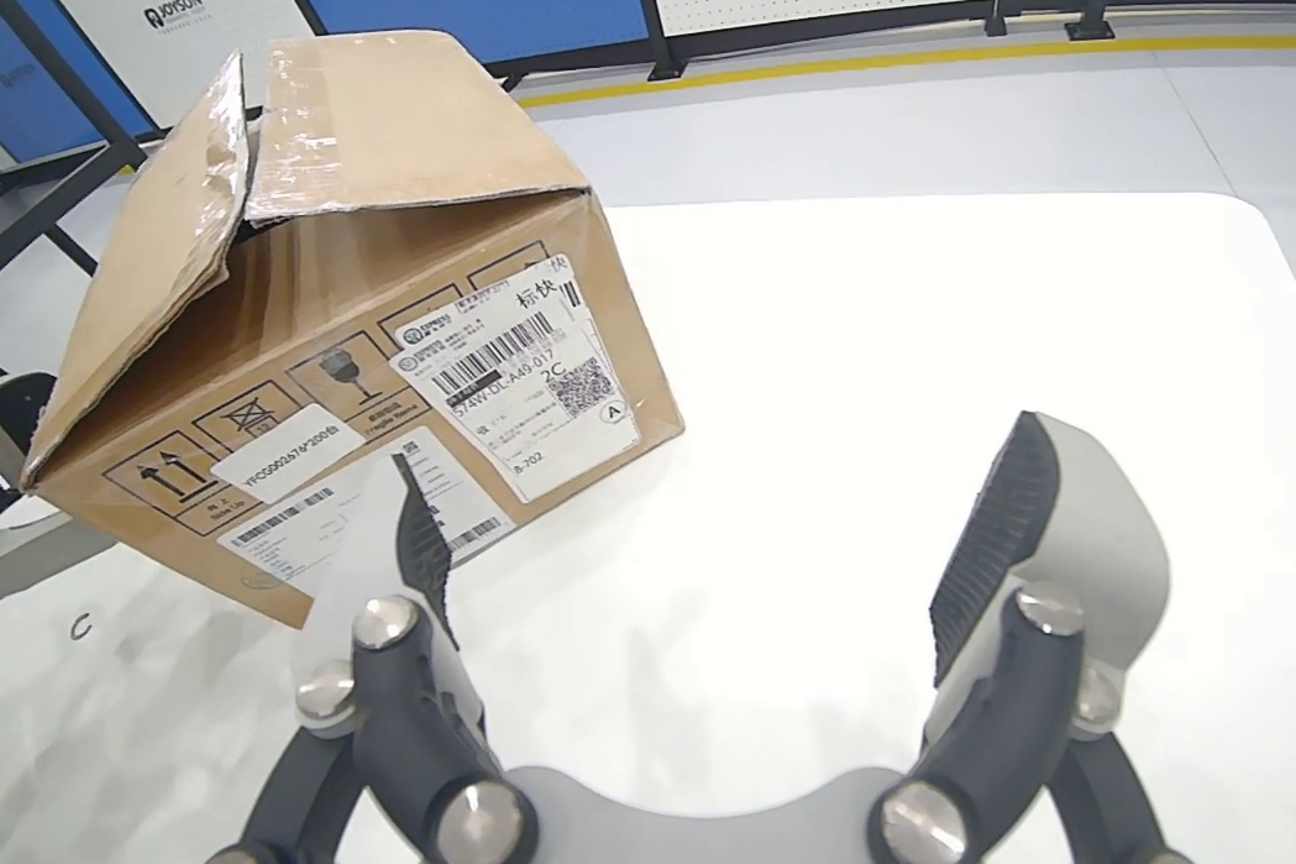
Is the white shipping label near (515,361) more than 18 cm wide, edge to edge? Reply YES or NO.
NO
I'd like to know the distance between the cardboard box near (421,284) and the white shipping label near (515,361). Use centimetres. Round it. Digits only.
5
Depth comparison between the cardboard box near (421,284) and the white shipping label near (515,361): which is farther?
white shipping label
